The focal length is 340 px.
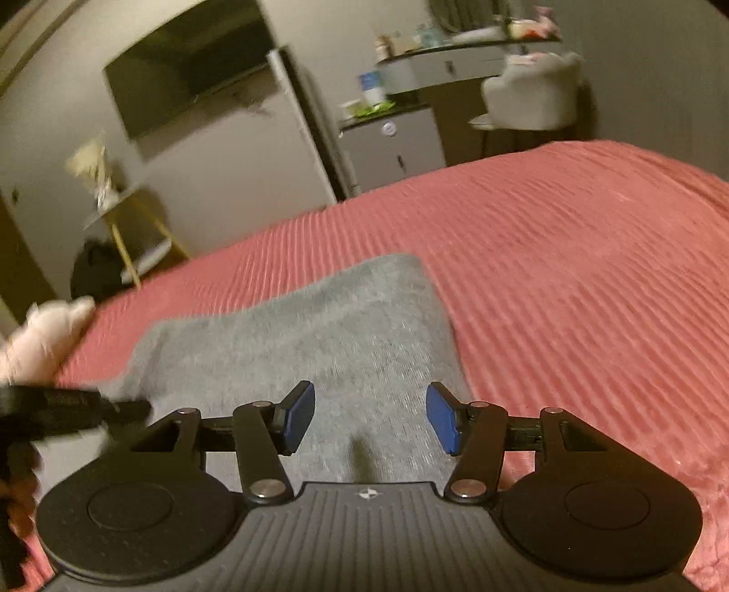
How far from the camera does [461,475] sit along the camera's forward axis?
0.062 metres

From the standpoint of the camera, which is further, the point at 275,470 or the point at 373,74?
the point at 373,74

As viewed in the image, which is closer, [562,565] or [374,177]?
[562,565]

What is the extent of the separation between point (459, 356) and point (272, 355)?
0.147 metres

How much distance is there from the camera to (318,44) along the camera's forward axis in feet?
4.145

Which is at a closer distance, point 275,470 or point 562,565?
point 562,565

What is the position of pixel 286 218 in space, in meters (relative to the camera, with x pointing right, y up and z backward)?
(-0.489, 0.543, -1.891)

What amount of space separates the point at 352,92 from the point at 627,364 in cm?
169.9

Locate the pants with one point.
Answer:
(319, 328)

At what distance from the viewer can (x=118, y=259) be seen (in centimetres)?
164.7

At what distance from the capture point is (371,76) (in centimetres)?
135.7

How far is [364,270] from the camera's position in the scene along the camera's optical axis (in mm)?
304

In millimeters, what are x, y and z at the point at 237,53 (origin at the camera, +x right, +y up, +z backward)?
(-673, 1309, -1241)

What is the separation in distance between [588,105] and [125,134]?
2474 millimetres

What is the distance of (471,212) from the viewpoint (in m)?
0.392

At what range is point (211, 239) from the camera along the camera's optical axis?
190.3 centimetres

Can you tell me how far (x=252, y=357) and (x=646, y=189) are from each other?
1.659 ft

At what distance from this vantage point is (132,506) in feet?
0.139
